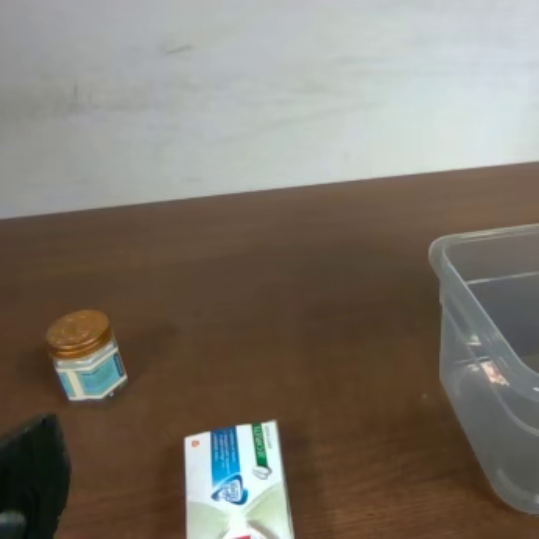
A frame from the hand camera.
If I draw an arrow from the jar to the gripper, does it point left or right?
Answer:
Right
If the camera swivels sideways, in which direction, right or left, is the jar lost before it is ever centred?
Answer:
Right
